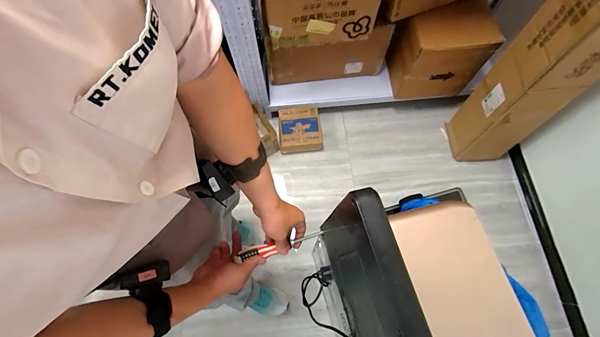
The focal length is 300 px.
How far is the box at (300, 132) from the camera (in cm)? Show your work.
Edges: (301, 106), (300, 152)
Actual size across the view: about 23.4 cm
Size in the image = sqrt((301 - 300)^2 + (152 - 106)^2) = 46 px
Distance = focal length * actual size / size in the image = 300 * 23.4 / 46 = 152.6 cm
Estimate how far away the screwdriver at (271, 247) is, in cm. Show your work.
Edges: (236, 254), (323, 234)
Actual size across the view: about 17.7 cm
Size in the image = sqrt((323 - 236)^2 + (254 - 234)^2) = 89 px
Distance = focal length * actual size / size in the image = 300 * 17.7 / 89 = 59.7 cm
